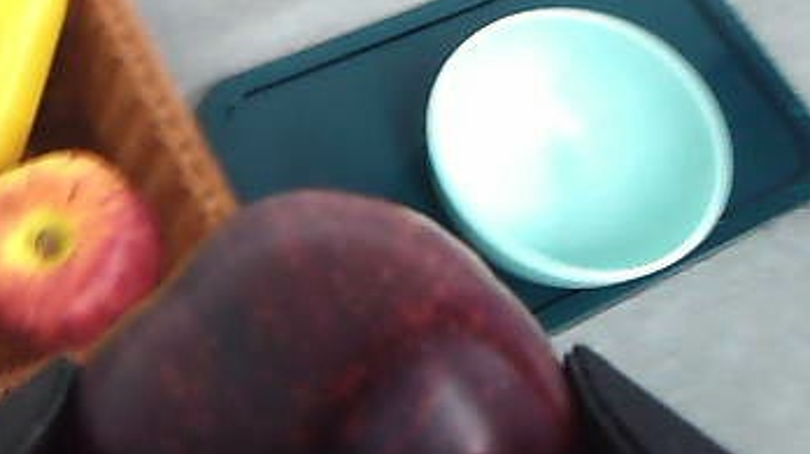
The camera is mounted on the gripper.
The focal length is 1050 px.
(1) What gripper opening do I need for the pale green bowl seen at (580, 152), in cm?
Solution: 12 centimeters
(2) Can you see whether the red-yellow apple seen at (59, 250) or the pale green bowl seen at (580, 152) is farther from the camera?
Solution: The pale green bowl
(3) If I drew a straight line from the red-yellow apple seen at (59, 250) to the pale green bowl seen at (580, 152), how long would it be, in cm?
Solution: 24 centimeters
